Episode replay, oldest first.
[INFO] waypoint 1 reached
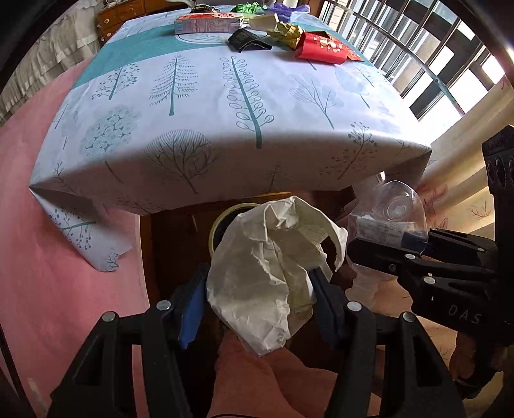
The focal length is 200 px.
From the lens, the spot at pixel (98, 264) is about two hundred sixty-nine millimetres away.
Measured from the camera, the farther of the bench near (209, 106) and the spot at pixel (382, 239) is the bench near (209, 106).
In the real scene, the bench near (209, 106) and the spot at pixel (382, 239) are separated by two hundred ten millimetres, point to point.
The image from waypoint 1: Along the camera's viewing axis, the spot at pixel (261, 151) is two hundred millimetres out.
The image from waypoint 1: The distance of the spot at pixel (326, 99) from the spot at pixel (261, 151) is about one hundred twenty-two millimetres.
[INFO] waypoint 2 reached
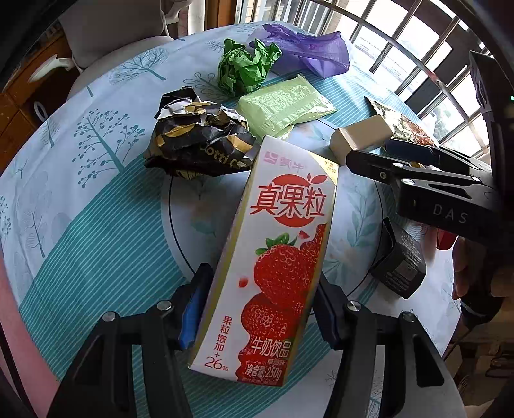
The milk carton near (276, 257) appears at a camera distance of ninety millimetres.
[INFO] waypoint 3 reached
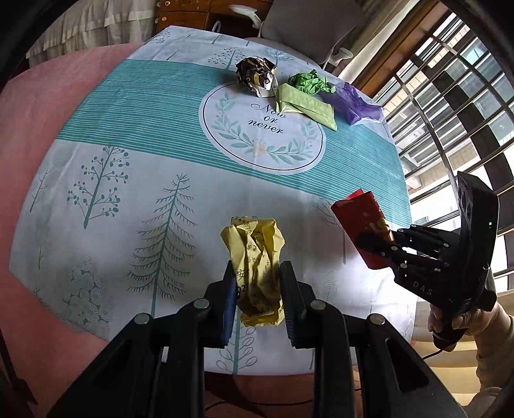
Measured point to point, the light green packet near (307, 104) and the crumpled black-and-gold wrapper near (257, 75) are ninety-nine millimetres apart.
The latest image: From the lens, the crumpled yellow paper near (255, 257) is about one hundred ten millimetres away.
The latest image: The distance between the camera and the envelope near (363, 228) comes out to one hundred ninety-two millimetres.
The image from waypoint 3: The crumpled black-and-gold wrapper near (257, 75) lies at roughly two hundred forty-three millimetres from the camera.
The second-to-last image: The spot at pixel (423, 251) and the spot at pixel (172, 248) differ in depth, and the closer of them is the spot at pixel (172, 248).
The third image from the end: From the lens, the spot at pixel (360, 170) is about two hundred eighty millimetres away.
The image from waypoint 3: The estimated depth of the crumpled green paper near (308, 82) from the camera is two hundred ninety-seven millimetres.
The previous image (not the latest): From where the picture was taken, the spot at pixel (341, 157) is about one hundred sixty millimetres away.
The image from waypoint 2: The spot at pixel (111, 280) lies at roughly one hundred fourteen millimetres from the camera.
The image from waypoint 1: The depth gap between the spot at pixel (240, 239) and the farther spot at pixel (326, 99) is one hundred twenty-three millimetres.
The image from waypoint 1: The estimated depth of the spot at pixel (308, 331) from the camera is seven hundred twenty-four millimetres.
